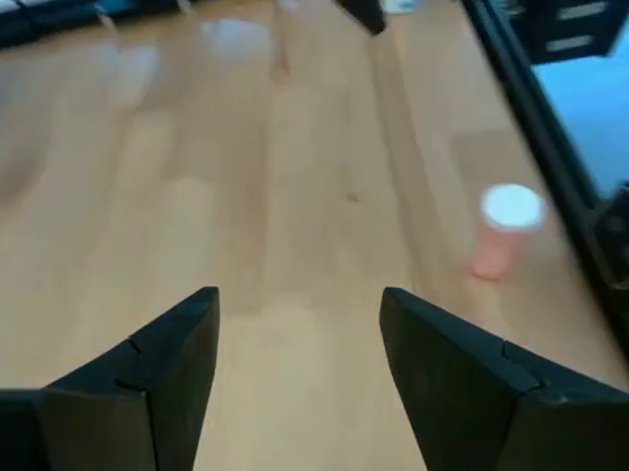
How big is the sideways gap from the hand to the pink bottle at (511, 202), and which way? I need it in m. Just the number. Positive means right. +0.116
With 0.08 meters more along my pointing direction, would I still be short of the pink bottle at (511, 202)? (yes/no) yes
